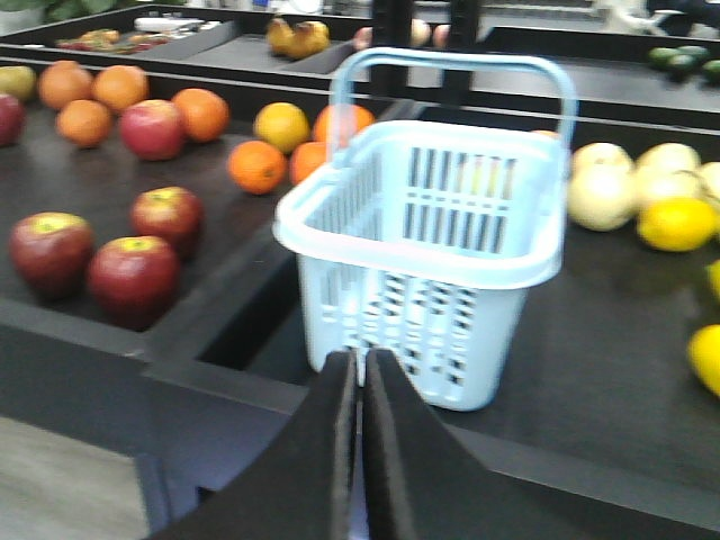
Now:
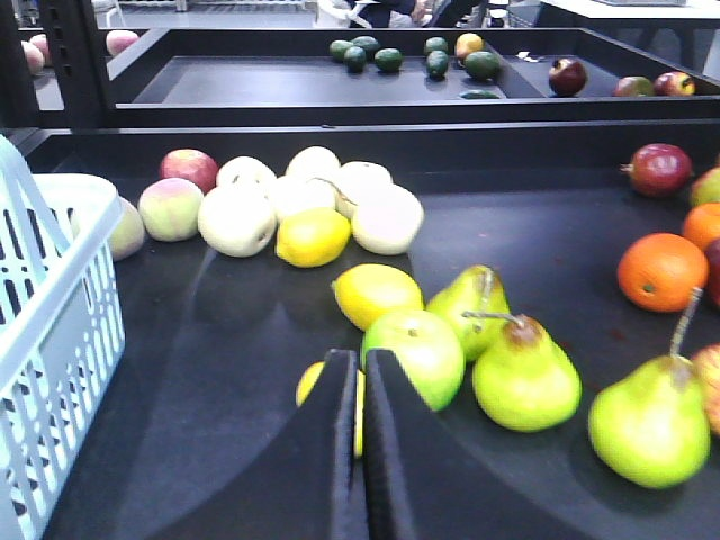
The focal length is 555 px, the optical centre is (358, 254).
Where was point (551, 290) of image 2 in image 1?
out of view
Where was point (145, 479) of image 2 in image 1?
[555, 377]
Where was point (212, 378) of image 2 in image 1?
[591, 320]
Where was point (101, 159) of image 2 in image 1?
hidden
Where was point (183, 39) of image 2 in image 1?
[505, 37]
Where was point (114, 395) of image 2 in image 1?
hidden
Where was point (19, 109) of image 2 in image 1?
[399, 83]
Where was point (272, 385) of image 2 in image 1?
[650, 339]
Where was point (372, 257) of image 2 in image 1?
out of view
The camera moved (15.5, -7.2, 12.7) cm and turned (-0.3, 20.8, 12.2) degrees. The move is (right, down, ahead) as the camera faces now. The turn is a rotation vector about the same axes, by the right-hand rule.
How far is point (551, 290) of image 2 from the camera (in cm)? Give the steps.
Match in image 1: out of view, so can't triangulate
Estimated depth ≈ 59.9 cm
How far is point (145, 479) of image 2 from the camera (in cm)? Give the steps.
Match in image 1: (555, 377)
Lens distortion: small
Corrected for the turn = (555, 377) rotated by (0.3, -20.8, -12.2) degrees = (367, 345)
Shift in x = 367 − 145 = 222 px
Pixels from centre = 367 − 358 = 9 px
Depth = (focal length × move right − pixels from centre × move ahead) ÷ shift = (555 × 15.5 − 9 × 12.7) ÷ 222 = (8602.5 − 114.3) ÷ 222 = 8488.2 ÷ 222 = 38.2 cm
